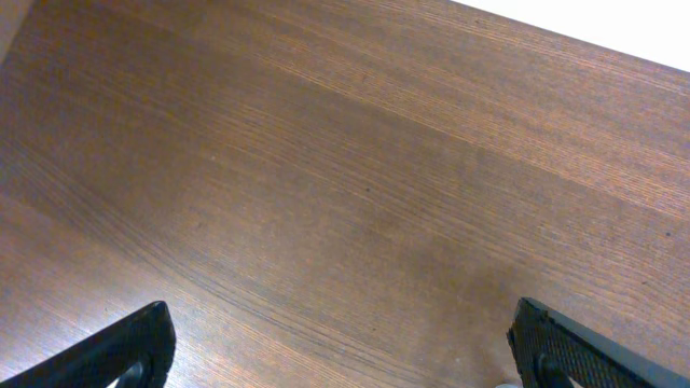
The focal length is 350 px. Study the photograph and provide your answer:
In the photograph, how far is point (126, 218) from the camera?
425 mm

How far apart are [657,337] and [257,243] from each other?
1.356ft

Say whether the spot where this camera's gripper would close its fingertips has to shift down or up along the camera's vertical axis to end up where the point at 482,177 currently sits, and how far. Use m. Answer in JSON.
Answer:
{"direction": "up", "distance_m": 0.053}

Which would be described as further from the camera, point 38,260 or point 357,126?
point 38,260

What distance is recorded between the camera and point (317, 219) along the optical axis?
393mm

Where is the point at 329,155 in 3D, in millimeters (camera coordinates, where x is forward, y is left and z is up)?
(400, 19, 45)

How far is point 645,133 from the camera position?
35.8cm

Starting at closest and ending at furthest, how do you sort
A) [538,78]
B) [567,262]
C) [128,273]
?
[567,262], [538,78], [128,273]

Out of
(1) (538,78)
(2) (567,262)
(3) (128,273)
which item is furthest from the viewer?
(3) (128,273)

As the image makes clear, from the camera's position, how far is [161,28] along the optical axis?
1.486ft

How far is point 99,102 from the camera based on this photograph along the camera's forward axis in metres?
0.451

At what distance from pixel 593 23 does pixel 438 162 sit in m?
0.225

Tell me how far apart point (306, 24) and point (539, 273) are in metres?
0.385

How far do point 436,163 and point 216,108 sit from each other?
0.888 ft

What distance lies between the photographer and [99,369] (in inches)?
2.66

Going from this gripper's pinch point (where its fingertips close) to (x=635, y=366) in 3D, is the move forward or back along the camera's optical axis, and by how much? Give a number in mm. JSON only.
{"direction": "back", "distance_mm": 36}

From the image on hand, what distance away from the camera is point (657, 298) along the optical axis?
1.105 feet

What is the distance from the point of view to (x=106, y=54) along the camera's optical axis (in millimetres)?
460

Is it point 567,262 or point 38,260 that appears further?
point 38,260

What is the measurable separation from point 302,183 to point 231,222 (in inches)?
3.74

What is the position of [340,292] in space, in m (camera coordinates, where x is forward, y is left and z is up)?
(0.379, 0.007, -0.106)

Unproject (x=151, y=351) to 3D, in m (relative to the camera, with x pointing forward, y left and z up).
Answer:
(0.084, 0.047, -0.038)

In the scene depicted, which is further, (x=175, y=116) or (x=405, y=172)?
(x=175, y=116)

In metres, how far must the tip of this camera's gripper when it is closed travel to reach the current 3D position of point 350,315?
0.295

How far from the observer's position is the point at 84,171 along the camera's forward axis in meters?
0.441

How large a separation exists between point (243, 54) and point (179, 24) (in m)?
0.102

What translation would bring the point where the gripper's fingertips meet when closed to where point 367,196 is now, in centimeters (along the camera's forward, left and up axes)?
(29.3, -2.4, 3.2)
